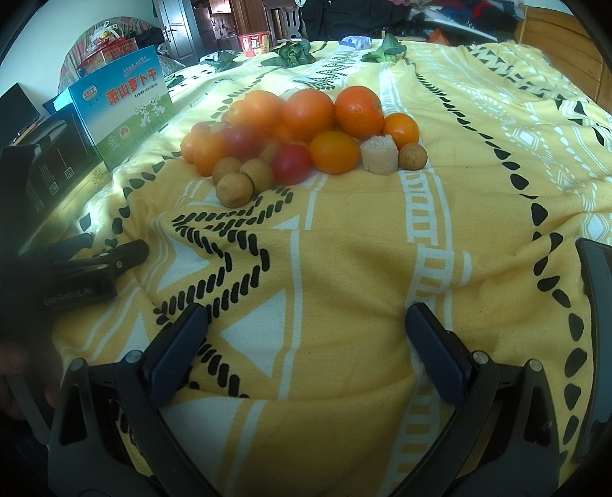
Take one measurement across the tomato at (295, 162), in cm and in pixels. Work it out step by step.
Real size ≈ 2.9 cm
Edge pixels: (273, 170), (311, 158)
Size in pixels = √((311 − 273)² + (170 − 158)²) = 40 px
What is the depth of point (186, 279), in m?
0.12
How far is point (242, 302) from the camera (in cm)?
10.5
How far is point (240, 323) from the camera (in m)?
0.10
